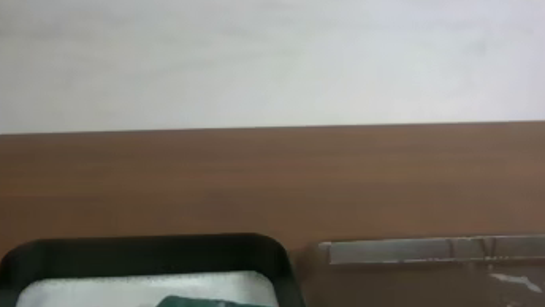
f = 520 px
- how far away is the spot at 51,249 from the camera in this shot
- Approximately 33.9 cm.
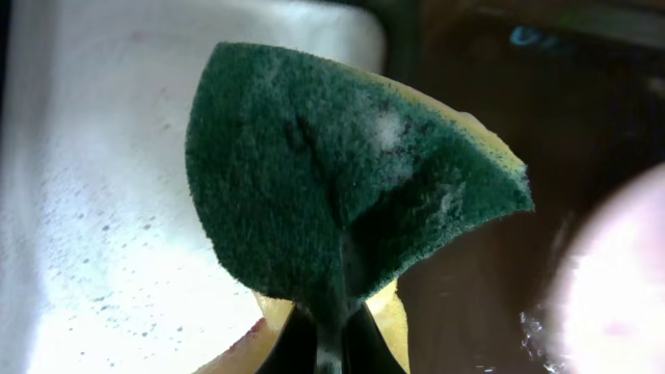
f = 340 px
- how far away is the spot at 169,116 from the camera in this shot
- Approximately 16.8 cm.
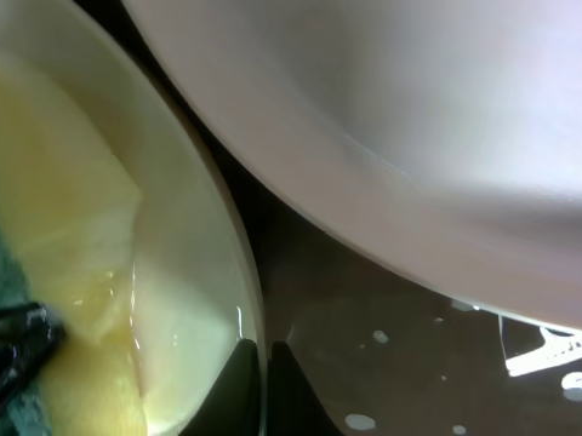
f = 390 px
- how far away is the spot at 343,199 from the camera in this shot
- Approximately 7.5 cm.
